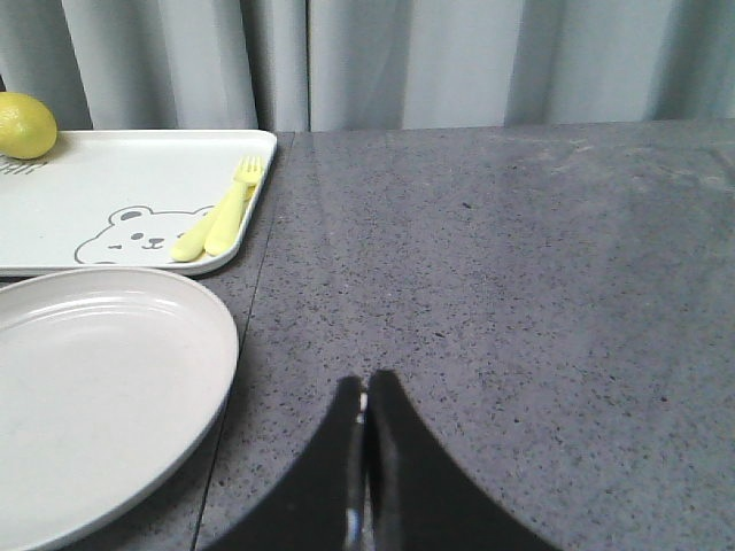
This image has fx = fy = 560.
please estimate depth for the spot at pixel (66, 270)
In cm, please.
41.3 cm.

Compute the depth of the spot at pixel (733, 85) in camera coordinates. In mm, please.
659 mm.

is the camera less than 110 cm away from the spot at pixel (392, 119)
Yes.

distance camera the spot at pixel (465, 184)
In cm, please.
53.6 cm.

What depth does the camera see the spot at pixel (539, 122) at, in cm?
69.2 cm.

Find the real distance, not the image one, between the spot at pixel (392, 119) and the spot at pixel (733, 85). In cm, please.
39.5 cm.

